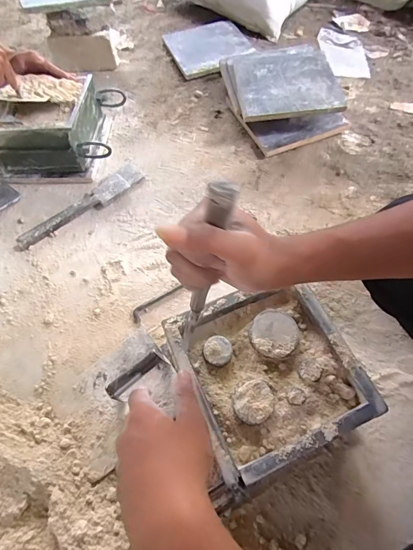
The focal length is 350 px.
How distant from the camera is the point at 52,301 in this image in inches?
27.87

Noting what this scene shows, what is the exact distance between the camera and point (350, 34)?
1136 millimetres

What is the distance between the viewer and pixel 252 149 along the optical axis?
2.852ft

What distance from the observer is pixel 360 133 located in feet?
2.976

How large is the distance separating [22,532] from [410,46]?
1.543m

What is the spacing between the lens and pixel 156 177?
849mm

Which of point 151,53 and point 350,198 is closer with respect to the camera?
point 350,198

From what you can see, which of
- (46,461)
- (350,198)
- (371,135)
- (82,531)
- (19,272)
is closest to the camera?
(82,531)

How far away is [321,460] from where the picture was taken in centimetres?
55.6

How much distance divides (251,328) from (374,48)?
3.617 feet

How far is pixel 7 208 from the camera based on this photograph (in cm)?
80.8

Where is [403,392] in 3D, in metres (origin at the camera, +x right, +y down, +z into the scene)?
(0.339, 0.203, 0.601)

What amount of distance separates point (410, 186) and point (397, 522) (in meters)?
0.684

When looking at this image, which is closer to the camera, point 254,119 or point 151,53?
point 254,119

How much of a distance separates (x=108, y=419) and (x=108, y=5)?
1053mm

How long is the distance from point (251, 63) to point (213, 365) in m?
0.811

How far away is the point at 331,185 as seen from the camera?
829 millimetres

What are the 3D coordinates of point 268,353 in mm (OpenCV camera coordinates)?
(92, 116, 517)

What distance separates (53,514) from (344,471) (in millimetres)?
440

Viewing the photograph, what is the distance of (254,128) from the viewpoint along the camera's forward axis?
0.863 m

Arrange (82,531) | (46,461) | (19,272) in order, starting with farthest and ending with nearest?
(19,272) > (46,461) > (82,531)

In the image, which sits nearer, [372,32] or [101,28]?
[101,28]

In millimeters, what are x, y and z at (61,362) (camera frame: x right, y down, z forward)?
(-267, 162, 643)
